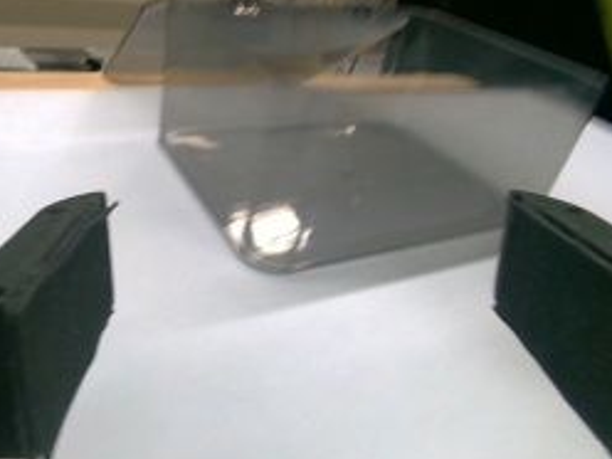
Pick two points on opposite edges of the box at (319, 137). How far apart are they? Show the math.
Real size ≈ 25.2 cm
Edge pixels: (160, 119), (560, 165)
Apparent size = √((560 − 160)² + (165 − 119)²) = 403 px
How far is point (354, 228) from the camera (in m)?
0.27
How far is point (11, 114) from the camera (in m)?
0.37
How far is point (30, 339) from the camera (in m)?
0.07
